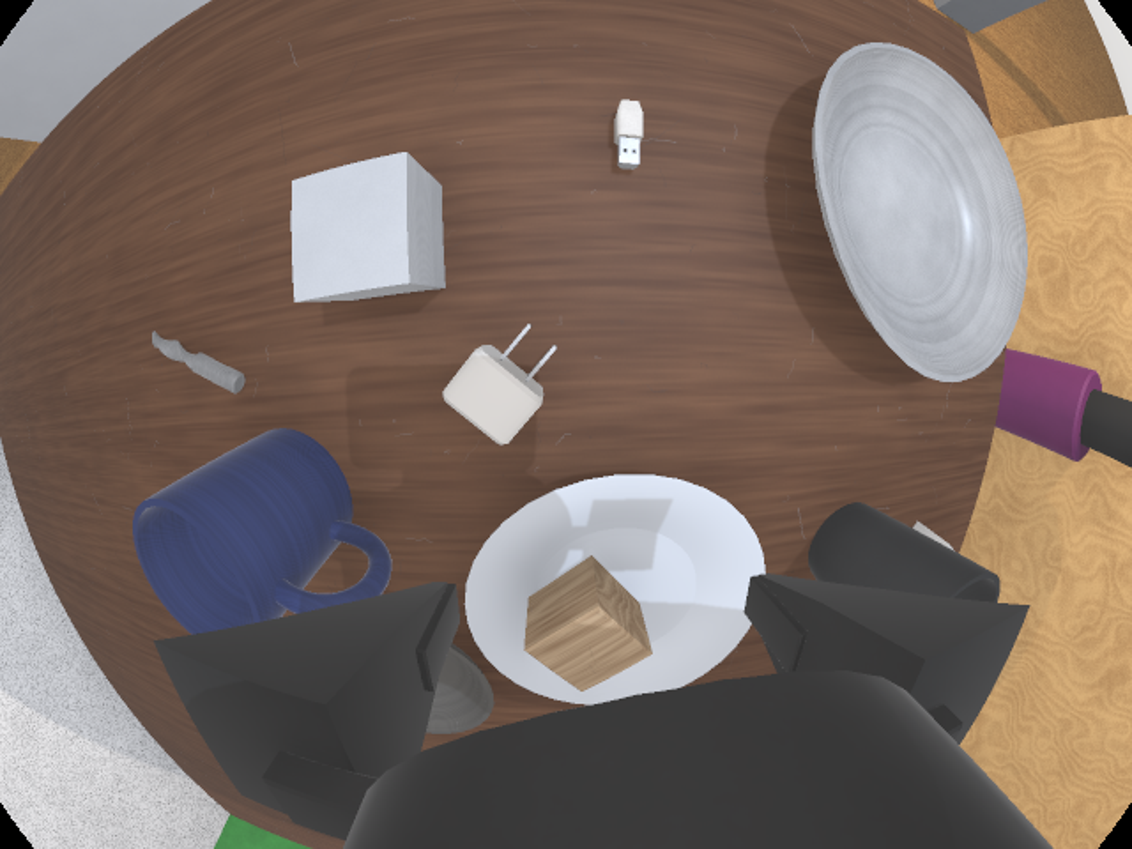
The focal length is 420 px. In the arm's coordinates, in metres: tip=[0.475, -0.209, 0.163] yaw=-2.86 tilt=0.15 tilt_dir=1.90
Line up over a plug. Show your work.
Plug: pixel (496, 391)
Where the gripper would land: (581, 446)
Error right in the image ~ -0.032 m
Error up in the image ~ 0.030 m
Image right, in the arm's axes = (cos(yaw), sin(yaw)) = (cos(-2.86), sin(-2.86)) = (-0.961, -0.278)
Image up, in the arm's axes = (-sin(yaw), cos(yaw)) = (0.278, -0.961)
Move = error right * image right + error up * image up = -0.032 * (-0.961, -0.278) + 0.030 * (0.278, -0.961) = (0.039, -0.020) m
Target = tip + move = (0.475, -0.209) + (0.039, -0.020) = (0.514, -0.229) m
Length of the move = sqrt(0.039**2 + (-0.020)**2) = 0.044 m
Lined up already (within 0.02 m)? 0.044 >= 0.02, so no
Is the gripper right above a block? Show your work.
Block: pixel (586, 627)
Where the gripper would land: (581, 446)
Error right in the image ~ 0.002 m
Error up in the image ~ -0.063 m
Image right, in the arm's axes = (cos(yaw), sin(yaw)) = (cos(-2.86), sin(-2.86)) = (-0.961, -0.278)
Image up, in the arm's axes = (-sin(yaw), cos(yaw)) = (0.278, -0.961)
Move = error right * image right + error up * image up = 0.002 * (-0.961, -0.278) + (-0.063) * (0.278, -0.961) = (-0.019, 0.060) m
Target = tip + move = (0.475, -0.209) + (-0.019, 0.060) = (0.456, -0.149) m
Length of the move = sqrt((-0.019)**2 + 0.060**2) = 0.063 m
Lined up (within 0.02 m)? 0.063 >= 0.02, so no
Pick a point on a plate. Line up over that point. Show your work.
Plate: pixel (646, 552)
Where the gripper would land: (581, 446)
Error right in the image ~ 0.033 m
Error up in the image ~ -0.054 m
Image right, in the arm's axes = (cos(yaw), sin(yaw)) = (cos(-2.86), sin(-2.86)) = (-0.961, -0.278)
Image up, in the arm's axes = (-sin(yaw), cos(yaw)) = (0.278, -0.961)
Move = error right * image right + error up * image up = 0.033 * (-0.961, -0.278) + (-0.054) * (0.278, -0.961) = (-0.047, 0.043) m
Target = tip + move = (0.475, -0.209) + (-0.047, 0.043) = (0.428, -0.166) m
Length of the move = sqrt((-0.047)**2 + 0.043**2) = 0.064 m
Lined up already (within 0.02 m)? 0.064 >= 0.02, so no
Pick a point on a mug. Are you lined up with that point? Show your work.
Mug: pixel (257, 531)
Where the gripper would land: (581, 446)
Error right in the image ~ -0.118 m
Error up in the image ~ -0.010 m
Image right, in the arm's axes = (cos(yaw), sin(yaw)) = (cos(-2.86), sin(-2.86)) = (-0.961, -0.278)
Image up, in the arm's axes = (-sin(yaw), cos(yaw)) = (0.278, -0.961)
Move = error right * image right + error up * image up = -0.118 * (-0.961, -0.278) + (-0.010) * (0.278, -0.961) = (0.111, 0.042) m
Target = tip + move = (0.475, -0.209) + (0.111, 0.042) = (0.586, -0.167) m
Length of the move = sqrt(0.111**2 + 0.042**2) = 0.119 m
Lined up (within 0.02 m)? 0.119 >= 0.02, so no
